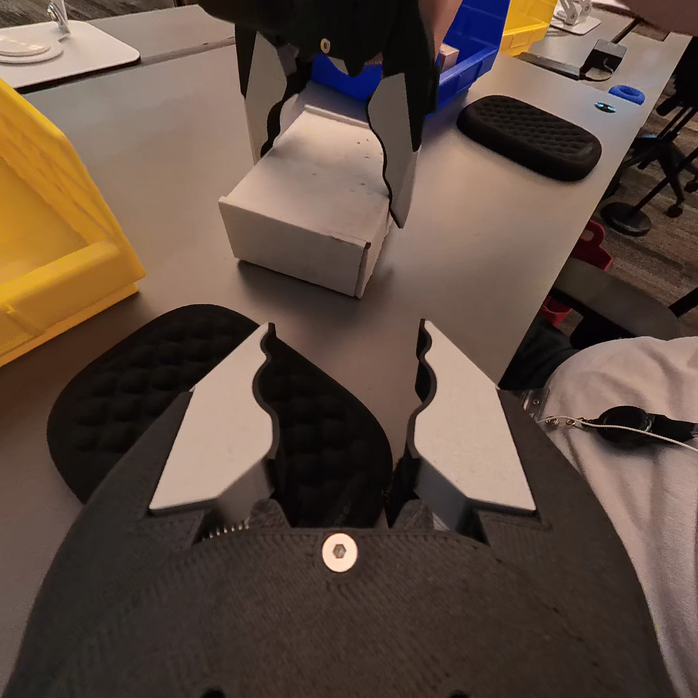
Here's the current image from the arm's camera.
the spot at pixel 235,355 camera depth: 107 millimetres
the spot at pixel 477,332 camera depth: 234 millimetres
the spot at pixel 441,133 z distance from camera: 392 millimetres
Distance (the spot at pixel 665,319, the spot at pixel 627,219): 1622 millimetres
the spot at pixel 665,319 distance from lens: 426 millimetres
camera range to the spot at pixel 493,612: 43 millimetres
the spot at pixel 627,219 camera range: 1534 millimetres
